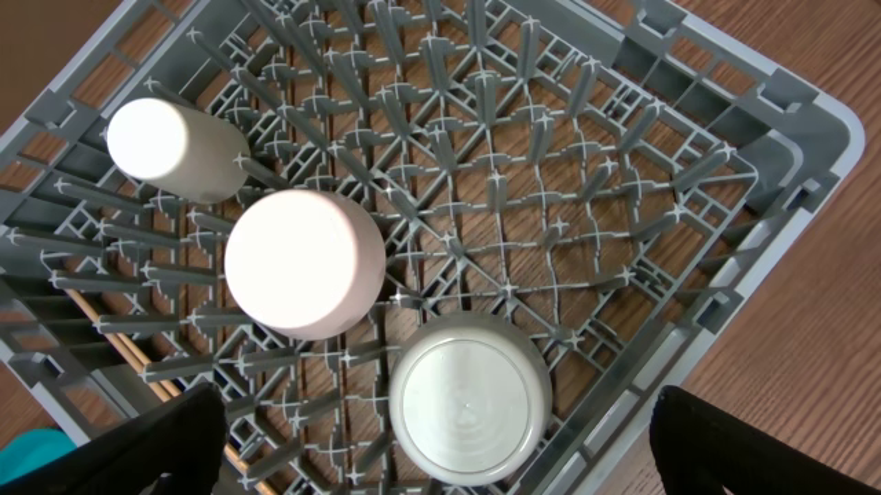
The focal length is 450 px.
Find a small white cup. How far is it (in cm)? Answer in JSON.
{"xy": [175, 146], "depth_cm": 30.6}
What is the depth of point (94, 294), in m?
0.421
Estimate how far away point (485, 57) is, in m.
0.397
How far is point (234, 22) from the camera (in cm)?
42.9
